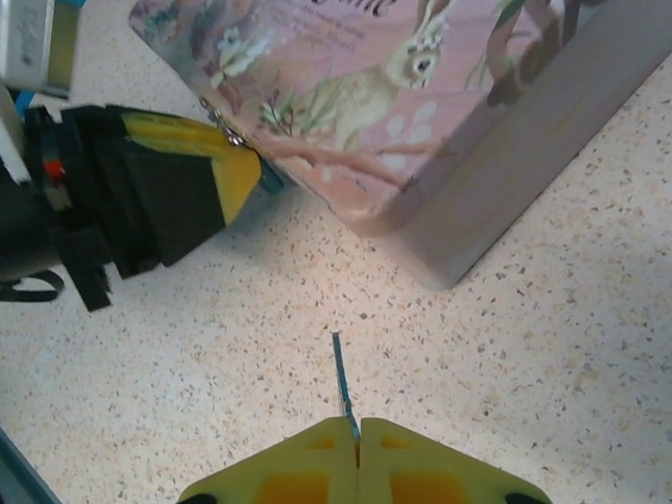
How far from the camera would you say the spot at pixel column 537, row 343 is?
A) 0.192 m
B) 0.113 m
A)
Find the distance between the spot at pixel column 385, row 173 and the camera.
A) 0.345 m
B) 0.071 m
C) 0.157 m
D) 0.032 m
C)
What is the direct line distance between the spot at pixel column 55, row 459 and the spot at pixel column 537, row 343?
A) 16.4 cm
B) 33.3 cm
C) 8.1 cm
B)
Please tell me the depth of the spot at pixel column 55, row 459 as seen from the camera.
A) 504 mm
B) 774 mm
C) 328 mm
C)
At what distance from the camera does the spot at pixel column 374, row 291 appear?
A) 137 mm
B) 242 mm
B)
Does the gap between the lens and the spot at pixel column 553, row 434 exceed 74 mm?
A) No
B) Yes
B)
